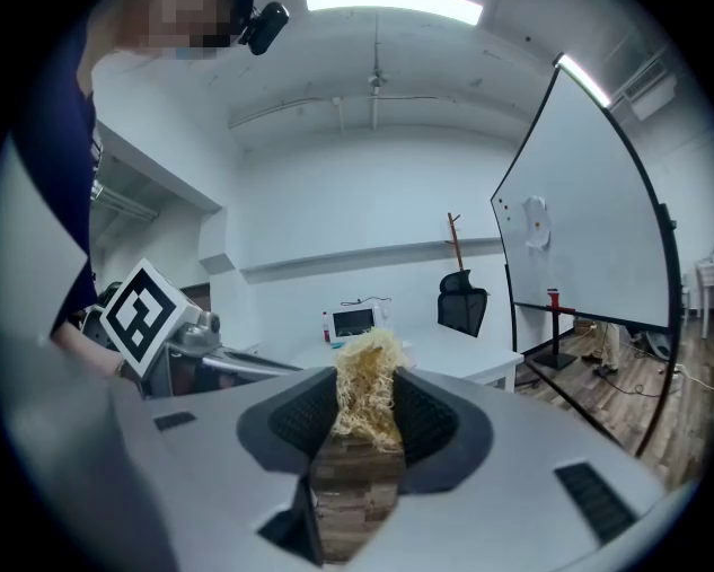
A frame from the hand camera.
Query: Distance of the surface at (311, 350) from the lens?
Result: around 104.0 centimeters
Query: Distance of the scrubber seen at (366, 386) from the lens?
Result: around 10.0 centimeters
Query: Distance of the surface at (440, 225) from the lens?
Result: around 145.8 centimeters
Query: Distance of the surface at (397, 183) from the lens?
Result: around 151.5 centimeters
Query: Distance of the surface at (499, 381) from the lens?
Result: around 45.5 centimeters
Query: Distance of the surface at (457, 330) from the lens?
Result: around 108.3 centimeters
